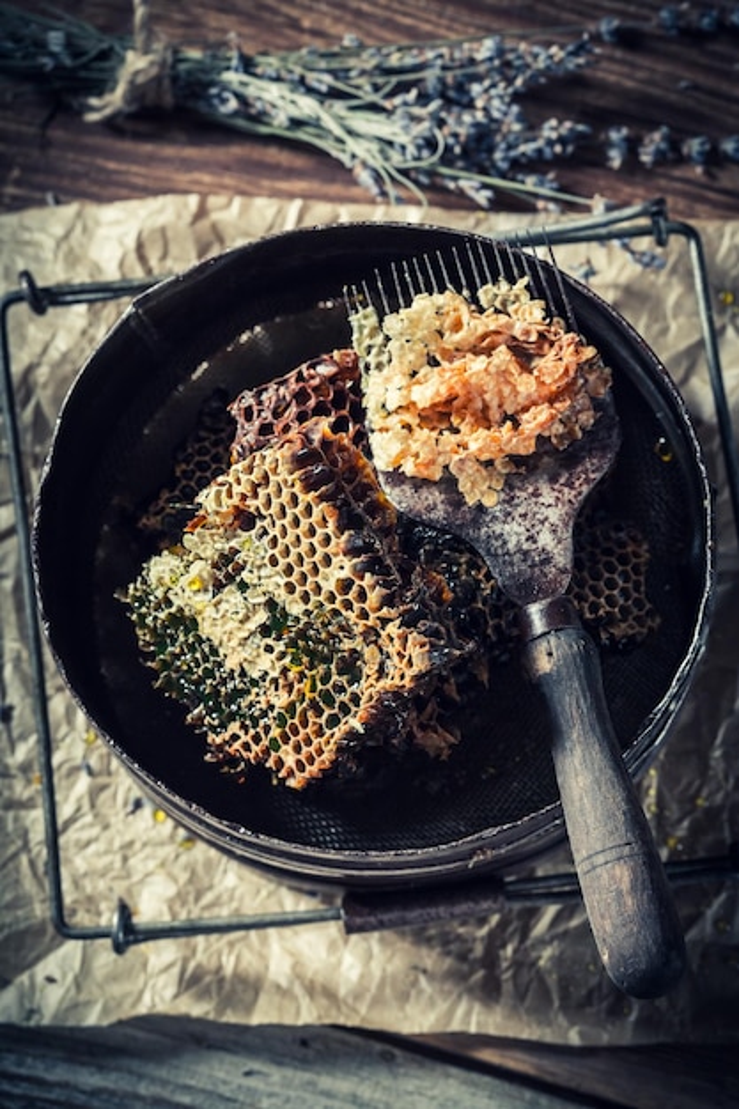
I'd like to know the width of the spatula's wooden handle at pixel (605, 815). Round it. -> 2 centimeters.
Distance of the spatula's wooden handle at pixel (605, 815) from the lens? Round it. -> 52 centimeters.
How long is the spatula's wooden handle at pixel (605, 815) please? Round it. -> 11 centimeters.
